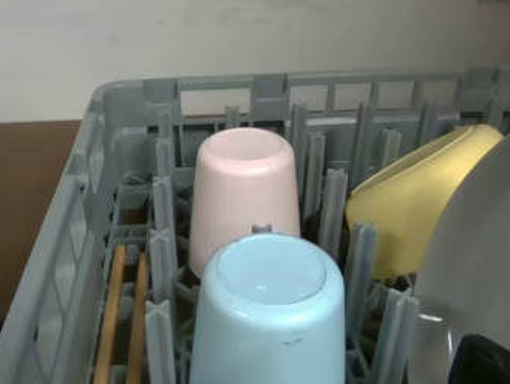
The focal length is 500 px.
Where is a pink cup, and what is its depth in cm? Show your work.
Position in the image: (243, 175)
Endpoints: (193, 202), (297, 202)
Size in pixels = 297 − 193 = 104 px
Actual size ≈ 6.2 cm
Distance = focal length × actual size ÷ size in pixels = 500 × 6.2 ÷ 104 = 29.8 cm
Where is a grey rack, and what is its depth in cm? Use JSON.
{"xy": [353, 118], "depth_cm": 42.4}
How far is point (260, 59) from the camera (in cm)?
59.3
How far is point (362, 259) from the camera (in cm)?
26.7
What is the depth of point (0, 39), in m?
0.574
